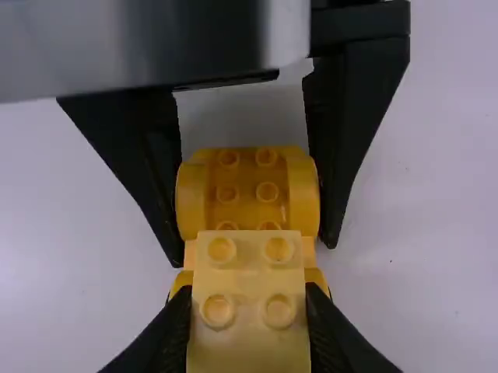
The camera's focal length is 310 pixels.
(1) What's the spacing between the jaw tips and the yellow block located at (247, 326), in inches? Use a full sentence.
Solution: The gap from the gripper tips to the yellow block located at (247, 326) is around 0.5 inches.
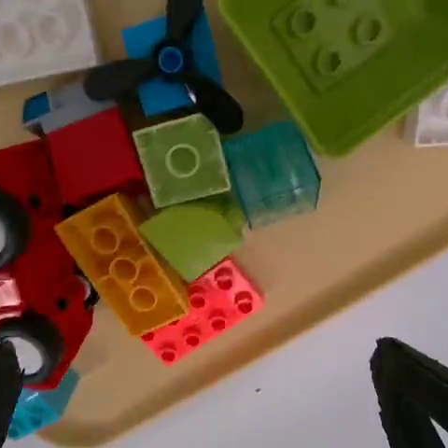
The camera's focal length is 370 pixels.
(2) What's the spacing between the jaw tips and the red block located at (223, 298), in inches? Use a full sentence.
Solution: The gap from the gripper tips to the red block located at (223, 298) is around 3.4 inches.
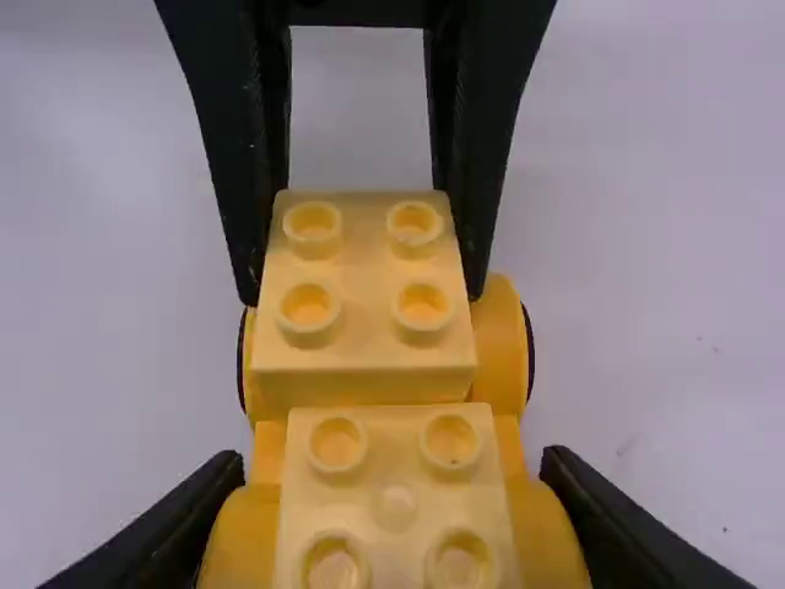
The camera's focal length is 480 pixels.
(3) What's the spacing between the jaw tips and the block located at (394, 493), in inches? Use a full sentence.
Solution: The gap from the gripper tips to the block located at (394, 493) is around 1.2 inches.
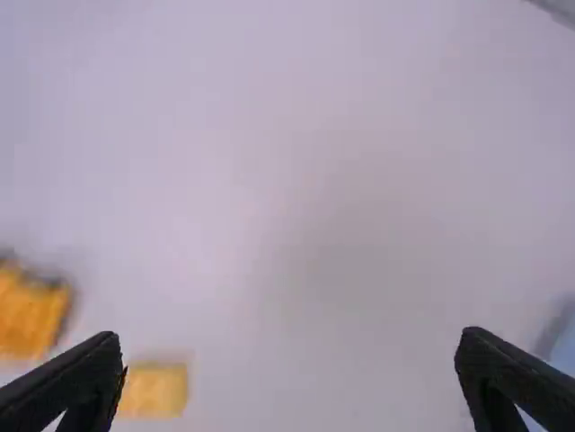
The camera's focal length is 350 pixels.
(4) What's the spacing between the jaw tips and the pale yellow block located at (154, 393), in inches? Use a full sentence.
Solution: The gap from the gripper tips to the pale yellow block located at (154, 393) is around 9.0 inches.
